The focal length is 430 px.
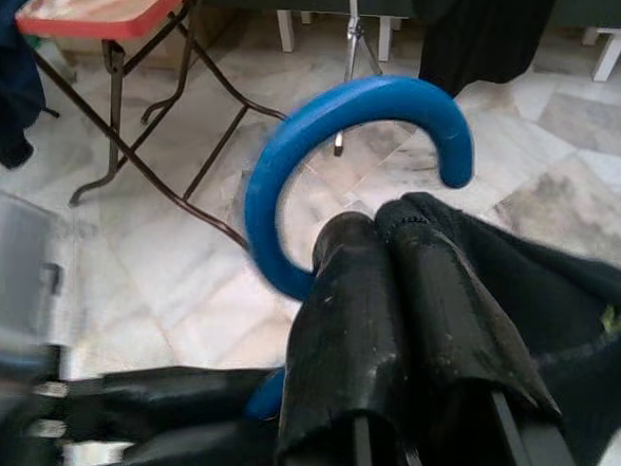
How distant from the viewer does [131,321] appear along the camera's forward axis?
0.988m

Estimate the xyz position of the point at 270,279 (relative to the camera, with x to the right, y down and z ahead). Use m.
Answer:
(-0.008, 0.010, 0.090)

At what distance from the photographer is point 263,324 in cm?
94.7

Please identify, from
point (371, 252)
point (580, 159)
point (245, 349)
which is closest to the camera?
point (371, 252)

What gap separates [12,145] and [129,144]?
0.675 meters

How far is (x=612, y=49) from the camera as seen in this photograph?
120.8cm

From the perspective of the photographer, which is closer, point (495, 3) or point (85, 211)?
point (495, 3)

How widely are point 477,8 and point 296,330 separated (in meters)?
1.166

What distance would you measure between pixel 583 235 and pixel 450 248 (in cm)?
111.2

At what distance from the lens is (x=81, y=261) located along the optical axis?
110.1 cm

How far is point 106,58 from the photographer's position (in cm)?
83.3

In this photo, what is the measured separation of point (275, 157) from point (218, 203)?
43.45 inches

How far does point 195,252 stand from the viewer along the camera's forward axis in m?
1.076

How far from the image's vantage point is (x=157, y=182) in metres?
1.004

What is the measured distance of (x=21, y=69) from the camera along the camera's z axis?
54.9cm

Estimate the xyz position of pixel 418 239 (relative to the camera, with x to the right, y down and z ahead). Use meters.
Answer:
(0.020, 0.001, 0.076)

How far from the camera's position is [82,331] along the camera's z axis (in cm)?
98.9

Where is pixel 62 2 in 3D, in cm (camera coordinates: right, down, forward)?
(-30.9, -28.7, 51.8)

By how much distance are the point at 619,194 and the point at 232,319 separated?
99.4cm

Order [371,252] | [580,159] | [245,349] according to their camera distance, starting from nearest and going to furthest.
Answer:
[371,252] < [245,349] < [580,159]

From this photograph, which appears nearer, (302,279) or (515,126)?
(302,279)

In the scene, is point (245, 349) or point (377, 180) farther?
point (377, 180)

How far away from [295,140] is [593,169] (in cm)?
127.2
